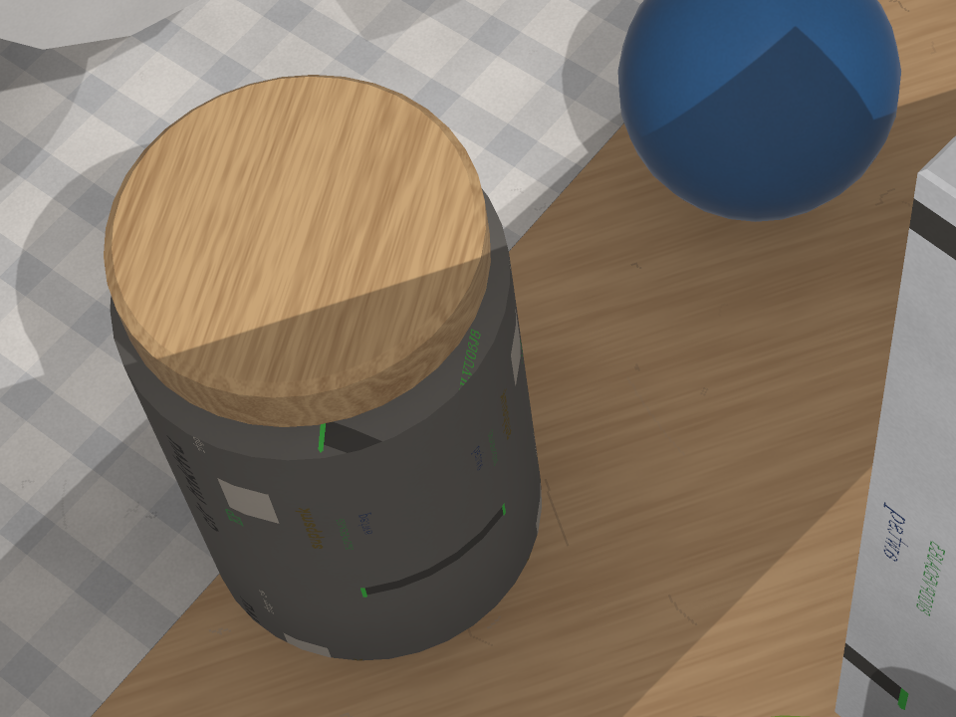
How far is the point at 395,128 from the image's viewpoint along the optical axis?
1.317ft

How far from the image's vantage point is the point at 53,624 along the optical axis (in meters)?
0.492

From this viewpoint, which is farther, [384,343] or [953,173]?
[384,343]

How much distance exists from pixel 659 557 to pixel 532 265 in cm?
8.5

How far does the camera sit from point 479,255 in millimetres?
388

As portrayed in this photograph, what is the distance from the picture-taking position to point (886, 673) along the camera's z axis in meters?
0.426

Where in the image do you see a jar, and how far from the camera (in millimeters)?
(331, 360), 377 millimeters

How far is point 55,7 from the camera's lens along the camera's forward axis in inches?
18.36

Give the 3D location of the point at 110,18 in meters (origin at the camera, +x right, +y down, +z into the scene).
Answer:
(-0.082, -0.076, 0.478)

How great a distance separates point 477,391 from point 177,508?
0.127 metres

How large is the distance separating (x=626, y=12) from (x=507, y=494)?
0.172 meters

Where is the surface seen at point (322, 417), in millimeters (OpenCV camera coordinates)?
(-28, 11, 384)

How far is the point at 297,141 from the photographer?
40.2 centimetres

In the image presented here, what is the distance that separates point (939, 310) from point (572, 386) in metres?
0.206

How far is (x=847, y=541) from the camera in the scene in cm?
48.5

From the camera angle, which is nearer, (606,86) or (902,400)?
(902,400)

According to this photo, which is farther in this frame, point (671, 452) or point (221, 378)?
point (671, 452)

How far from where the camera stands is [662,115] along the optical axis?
491 mm
